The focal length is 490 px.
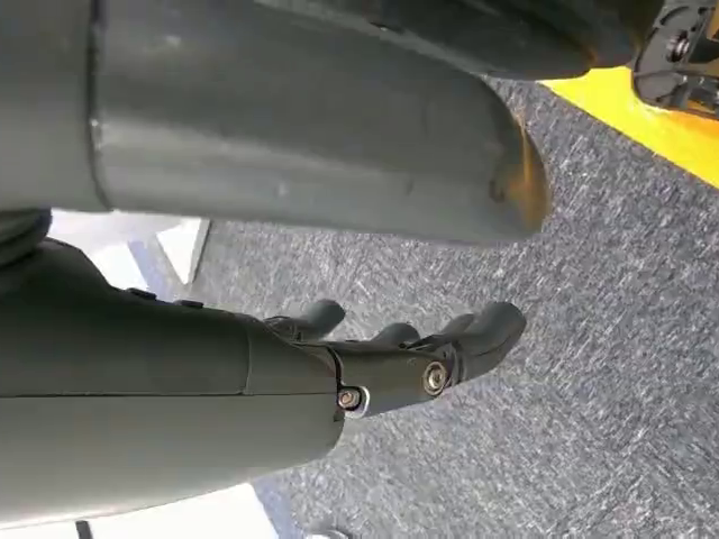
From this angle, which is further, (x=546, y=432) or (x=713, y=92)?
(x=546, y=432)

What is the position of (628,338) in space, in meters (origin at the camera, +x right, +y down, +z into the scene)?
(0.288, 0.074, 0.501)

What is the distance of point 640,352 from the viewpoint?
1.613ft

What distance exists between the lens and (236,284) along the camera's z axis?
3.628ft

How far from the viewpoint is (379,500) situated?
79.9cm

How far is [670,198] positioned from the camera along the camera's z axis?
46.4 cm

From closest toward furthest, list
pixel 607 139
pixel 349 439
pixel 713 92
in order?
pixel 713 92 < pixel 607 139 < pixel 349 439

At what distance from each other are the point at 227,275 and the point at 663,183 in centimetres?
90.4

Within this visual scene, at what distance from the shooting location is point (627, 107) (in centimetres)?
48.7

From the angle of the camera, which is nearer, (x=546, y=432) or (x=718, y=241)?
(x=718, y=241)

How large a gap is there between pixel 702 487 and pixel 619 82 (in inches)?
16.56

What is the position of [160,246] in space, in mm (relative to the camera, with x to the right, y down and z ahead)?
(-557, -65, 1399)

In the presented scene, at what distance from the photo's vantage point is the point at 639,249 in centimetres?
48.8

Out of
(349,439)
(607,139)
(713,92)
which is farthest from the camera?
(349,439)

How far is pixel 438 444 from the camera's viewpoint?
2.296 ft

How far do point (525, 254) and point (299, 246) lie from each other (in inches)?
18.23

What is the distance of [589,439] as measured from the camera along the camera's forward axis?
537 millimetres

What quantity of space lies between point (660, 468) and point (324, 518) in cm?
62.9

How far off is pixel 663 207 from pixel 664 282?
7.6 cm

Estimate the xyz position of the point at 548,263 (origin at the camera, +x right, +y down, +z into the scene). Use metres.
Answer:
(0.225, -0.007, 0.564)

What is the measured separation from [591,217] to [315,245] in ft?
1.634

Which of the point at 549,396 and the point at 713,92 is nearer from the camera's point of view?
the point at 713,92

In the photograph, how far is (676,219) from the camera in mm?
461
